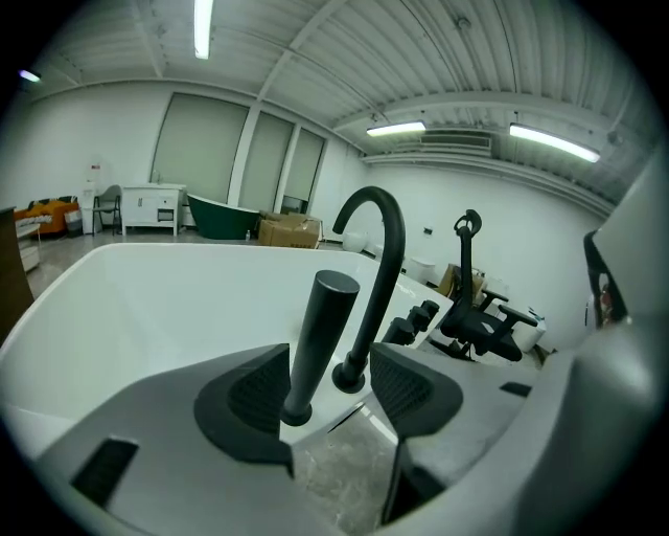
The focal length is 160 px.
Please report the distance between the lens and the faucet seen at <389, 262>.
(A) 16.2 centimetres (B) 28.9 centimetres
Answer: A
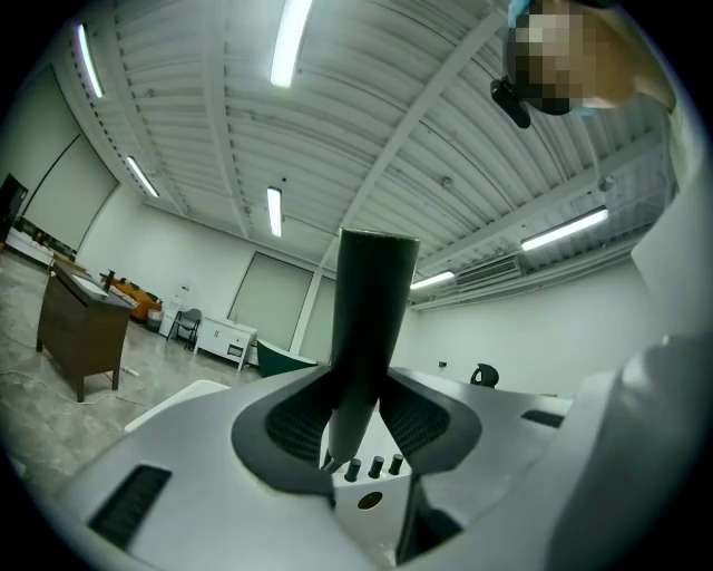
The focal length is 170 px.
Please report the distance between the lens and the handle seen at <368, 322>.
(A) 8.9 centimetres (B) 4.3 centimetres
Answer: A
